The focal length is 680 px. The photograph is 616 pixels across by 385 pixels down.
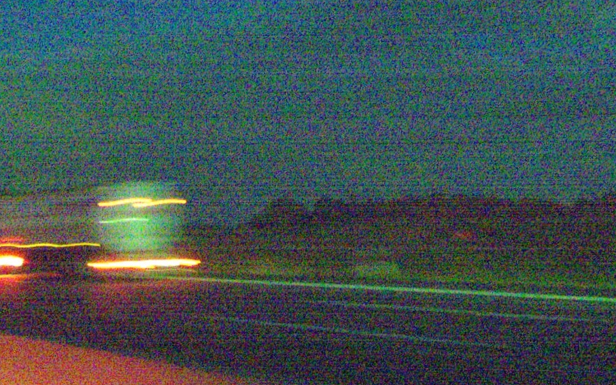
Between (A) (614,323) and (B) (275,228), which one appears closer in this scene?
(A) (614,323)

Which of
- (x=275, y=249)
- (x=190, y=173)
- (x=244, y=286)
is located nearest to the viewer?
(x=244, y=286)

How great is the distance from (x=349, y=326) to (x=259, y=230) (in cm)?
3015

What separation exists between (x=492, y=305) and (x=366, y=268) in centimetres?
1401

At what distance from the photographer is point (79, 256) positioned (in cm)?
2383

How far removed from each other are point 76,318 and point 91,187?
11.7 metres

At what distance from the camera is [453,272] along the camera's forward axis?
2223 centimetres

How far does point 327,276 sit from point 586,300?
1108 centimetres

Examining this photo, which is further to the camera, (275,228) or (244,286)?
(275,228)

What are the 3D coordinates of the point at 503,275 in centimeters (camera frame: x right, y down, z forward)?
(703, 290, 2473)

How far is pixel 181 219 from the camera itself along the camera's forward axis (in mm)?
22425

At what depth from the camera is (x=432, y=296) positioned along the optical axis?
635 inches

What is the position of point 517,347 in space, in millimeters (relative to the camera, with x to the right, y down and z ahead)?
(2826, 2047, 9248)

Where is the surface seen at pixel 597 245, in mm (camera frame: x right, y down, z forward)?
(10530, 1917, 25206)

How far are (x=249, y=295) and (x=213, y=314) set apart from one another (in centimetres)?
422

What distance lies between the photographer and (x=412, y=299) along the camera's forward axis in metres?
16.0

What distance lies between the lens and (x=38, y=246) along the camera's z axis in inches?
1023

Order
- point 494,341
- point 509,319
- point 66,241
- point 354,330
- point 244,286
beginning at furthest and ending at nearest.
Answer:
point 66,241
point 244,286
point 509,319
point 354,330
point 494,341

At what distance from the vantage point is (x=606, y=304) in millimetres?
14516

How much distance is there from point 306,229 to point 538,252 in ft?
49.1

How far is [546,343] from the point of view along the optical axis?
9.59 metres

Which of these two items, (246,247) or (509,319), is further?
(246,247)

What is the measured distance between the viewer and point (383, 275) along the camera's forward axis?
23.6 m
